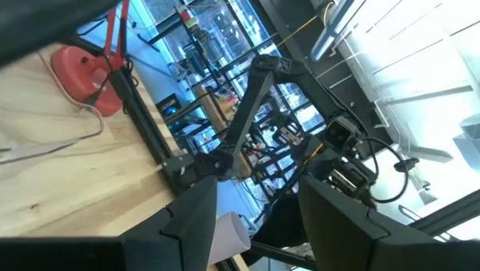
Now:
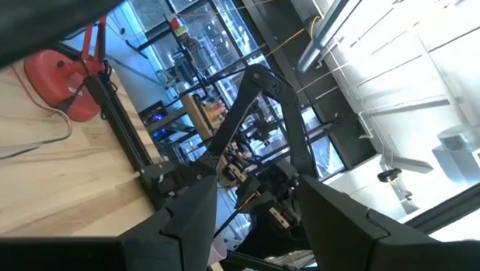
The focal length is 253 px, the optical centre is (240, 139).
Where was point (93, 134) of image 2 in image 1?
[117, 128]
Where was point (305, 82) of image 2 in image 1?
[318, 71]
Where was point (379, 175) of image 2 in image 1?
[395, 165]
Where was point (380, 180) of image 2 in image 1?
[397, 169]
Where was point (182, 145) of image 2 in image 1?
[195, 137]
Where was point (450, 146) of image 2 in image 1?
[472, 134]
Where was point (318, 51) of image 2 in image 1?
[332, 38]
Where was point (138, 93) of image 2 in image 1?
[152, 87]
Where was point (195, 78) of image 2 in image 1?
[206, 70]
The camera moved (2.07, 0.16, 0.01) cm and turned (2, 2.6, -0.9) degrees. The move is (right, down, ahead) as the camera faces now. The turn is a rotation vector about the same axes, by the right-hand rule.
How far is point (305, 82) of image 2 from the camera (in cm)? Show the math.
In image 1: (318, 71)
Lens distortion: small
With the camera's turn undone = (318, 71) rotated by (-2, -2.6, 0.9) degrees = (306, 82)
Parallax in x = 306 − 305 = 1 px, too small to triangulate
Depth by eye ≈ 460.4 cm
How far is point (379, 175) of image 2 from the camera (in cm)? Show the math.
In image 1: (395, 165)
Lens distortion: small
With the camera's turn undone = (395, 165) rotated by (-2, -2.6, 0.9) degrees = (380, 175)
Parallax in x = 380 − 379 = 1 px, too small to triangulate
Depth by eye ≈ 429.6 cm
